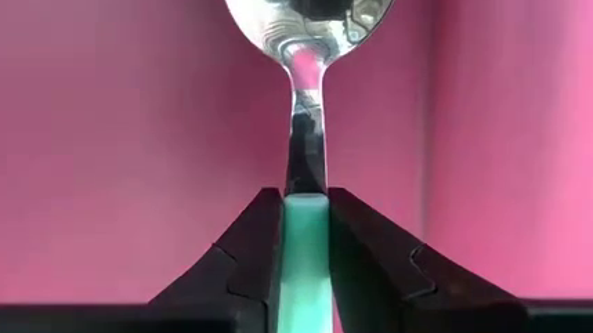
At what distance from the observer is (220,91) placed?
0.110 metres

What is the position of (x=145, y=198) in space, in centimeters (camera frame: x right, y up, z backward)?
(-3.9, -0.8, -11.6)

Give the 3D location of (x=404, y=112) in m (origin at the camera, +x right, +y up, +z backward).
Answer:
(0.029, 0.015, -0.122)

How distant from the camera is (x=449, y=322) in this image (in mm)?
54

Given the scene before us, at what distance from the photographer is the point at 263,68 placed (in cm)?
11.0

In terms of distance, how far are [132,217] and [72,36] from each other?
0.157 ft

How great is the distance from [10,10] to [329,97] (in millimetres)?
76

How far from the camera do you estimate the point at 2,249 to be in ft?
0.366

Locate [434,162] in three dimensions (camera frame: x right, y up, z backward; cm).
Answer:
(3.9, 0.1, -13.1)

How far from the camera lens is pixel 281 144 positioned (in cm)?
11.9

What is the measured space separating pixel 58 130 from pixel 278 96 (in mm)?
54

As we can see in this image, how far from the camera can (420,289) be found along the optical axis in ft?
0.212

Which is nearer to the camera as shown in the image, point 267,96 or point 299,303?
point 299,303

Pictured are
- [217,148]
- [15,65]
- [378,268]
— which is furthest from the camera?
[217,148]

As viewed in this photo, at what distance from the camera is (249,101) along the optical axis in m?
0.112

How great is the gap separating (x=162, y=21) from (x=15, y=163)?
4.9 centimetres

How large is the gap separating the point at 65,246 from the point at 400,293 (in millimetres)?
90

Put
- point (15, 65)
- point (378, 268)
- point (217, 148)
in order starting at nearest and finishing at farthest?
1. point (378, 268)
2. point (15, 65)
3. point (217, 148)

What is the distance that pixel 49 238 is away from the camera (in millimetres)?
114

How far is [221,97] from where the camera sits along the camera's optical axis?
110 mm

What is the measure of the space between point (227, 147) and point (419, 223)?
63 millimetres

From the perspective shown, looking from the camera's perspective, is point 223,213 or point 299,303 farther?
point 223,213
